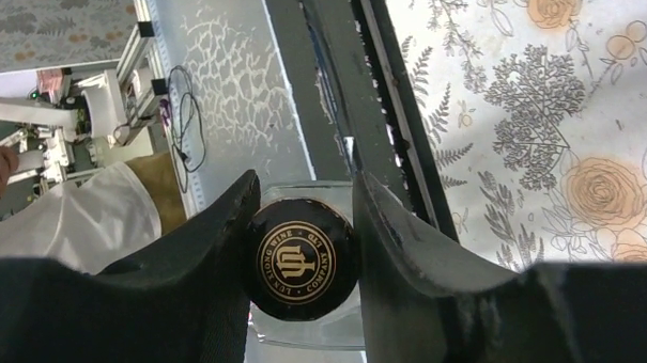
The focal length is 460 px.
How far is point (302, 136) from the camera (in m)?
0.475
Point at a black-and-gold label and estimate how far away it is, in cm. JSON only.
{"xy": [297, 261], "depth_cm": 11.2}
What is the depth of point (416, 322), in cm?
6.4
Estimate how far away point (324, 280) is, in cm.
11.1
